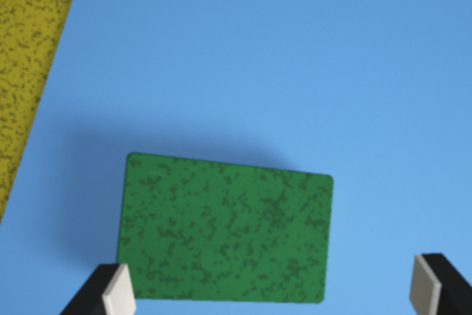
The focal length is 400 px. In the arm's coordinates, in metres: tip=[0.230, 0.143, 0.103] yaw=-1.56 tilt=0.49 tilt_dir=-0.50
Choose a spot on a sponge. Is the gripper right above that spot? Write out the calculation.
Sponge: at (223, 231)
Spot straight below the gripper: (222, 244)
Offset right in the picture ≈ 0.001 m
Offset up in the picture ≈ 0.006 m
Picture right, in the arm's axes = (cos(yaw), sin(yaw)) = (cos(-1.56), sin(-1.56)) = (0.011, -1.000)
Picture up, in the arm's axes = (-sin(yaw), cos(yaw)) = (1.000, 0.011)
Move = offset right × picture right + offset up × picture up = 0.001 × (0.011, -1.000) + 0.006 × (1.000, 0.011) = (0.006, -0.001) m
Target = tip + move = (0.230, 0.143) + (0.006, -0.001) = (0.236, 0.142) m
Length of the move = √(0.006² + (-0.001)²) = 0.006 m
Lined up (within 0.02 m)? 0.006 < 0.02, so yes
